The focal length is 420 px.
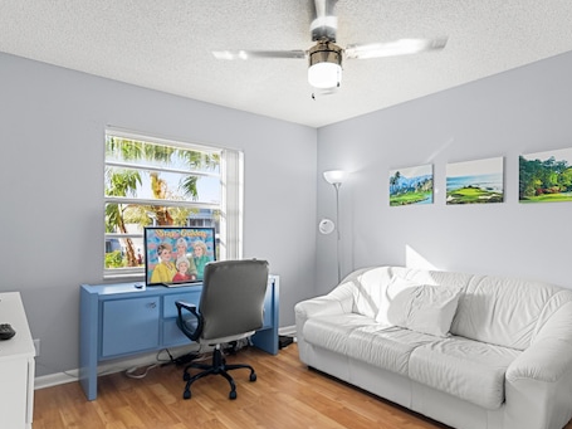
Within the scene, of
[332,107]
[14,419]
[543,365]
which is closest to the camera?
[14,419]

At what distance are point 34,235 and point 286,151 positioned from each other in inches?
104

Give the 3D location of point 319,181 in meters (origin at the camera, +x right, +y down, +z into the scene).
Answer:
(0.42, -0.41, 5.11)

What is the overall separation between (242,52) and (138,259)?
232 centimetres

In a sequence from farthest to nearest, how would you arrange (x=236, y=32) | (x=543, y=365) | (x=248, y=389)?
(x=248, y=389) > (x=236, y=32) > (x=543, y=365)

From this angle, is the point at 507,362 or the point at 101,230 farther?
the point at 101,230

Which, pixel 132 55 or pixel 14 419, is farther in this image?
pixel 132 55

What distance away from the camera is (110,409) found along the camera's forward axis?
295cm

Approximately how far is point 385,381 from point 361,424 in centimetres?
39

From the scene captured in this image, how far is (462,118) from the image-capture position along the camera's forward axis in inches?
142

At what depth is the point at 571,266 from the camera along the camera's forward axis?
291cm

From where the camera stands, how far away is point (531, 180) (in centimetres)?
312

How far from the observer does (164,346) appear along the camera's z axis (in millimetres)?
3429

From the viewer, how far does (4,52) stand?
10.2 ft

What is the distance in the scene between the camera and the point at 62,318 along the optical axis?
3365 millimetres

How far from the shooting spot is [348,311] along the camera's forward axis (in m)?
3.92

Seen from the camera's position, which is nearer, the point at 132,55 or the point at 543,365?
the point at 543,365

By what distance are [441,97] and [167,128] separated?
257cm

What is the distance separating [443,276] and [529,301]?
0.71 m

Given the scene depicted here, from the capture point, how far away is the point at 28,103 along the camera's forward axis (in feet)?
10.6

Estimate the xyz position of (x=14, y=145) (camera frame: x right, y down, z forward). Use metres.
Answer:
(-2.02, -0.52, 3.16)

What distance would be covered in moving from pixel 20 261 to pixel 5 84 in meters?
1.31

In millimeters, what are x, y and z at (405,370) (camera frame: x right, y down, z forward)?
(787, 1020, 2775)
